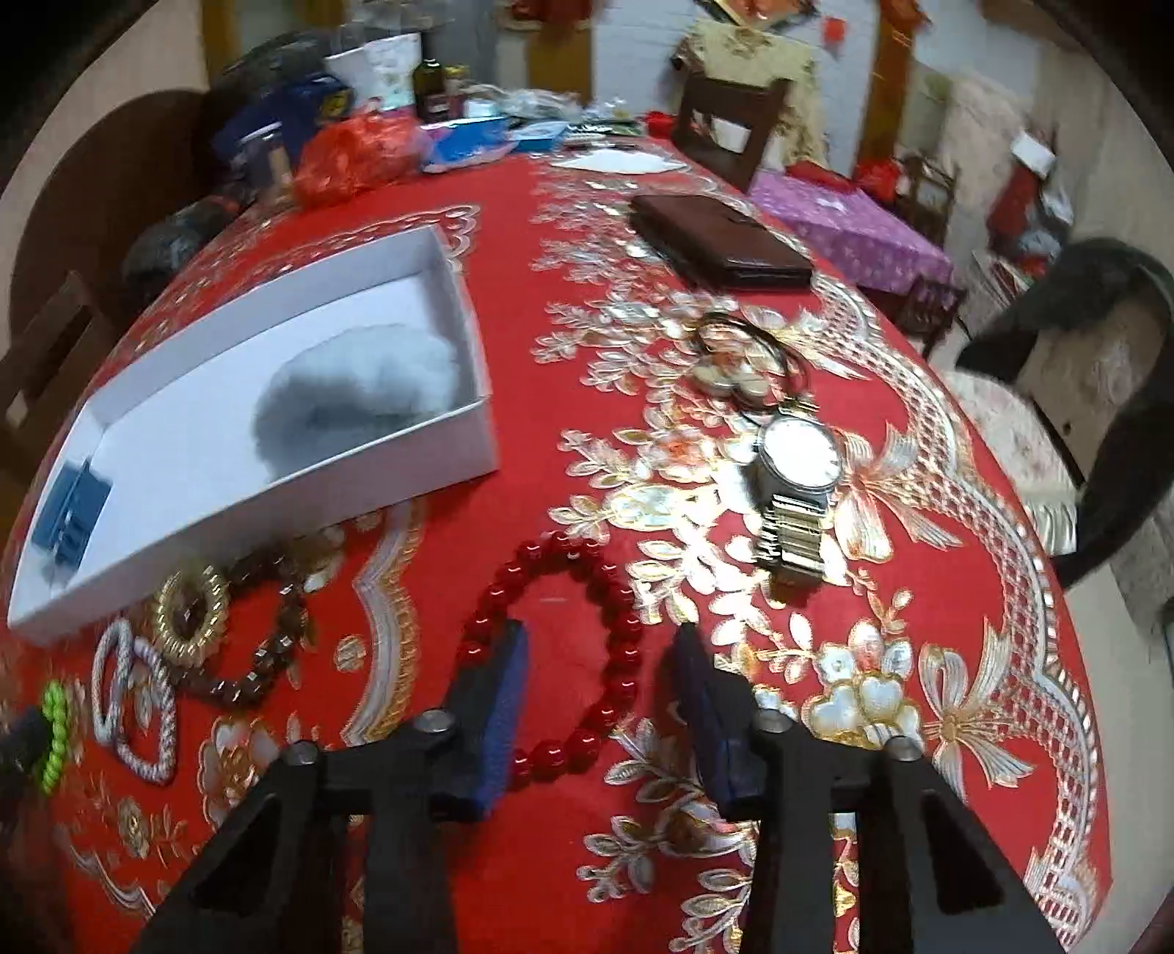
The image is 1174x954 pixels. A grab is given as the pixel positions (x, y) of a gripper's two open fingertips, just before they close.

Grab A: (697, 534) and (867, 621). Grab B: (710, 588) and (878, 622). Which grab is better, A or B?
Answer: A

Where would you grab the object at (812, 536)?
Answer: [[695, 456], [879, 519]]

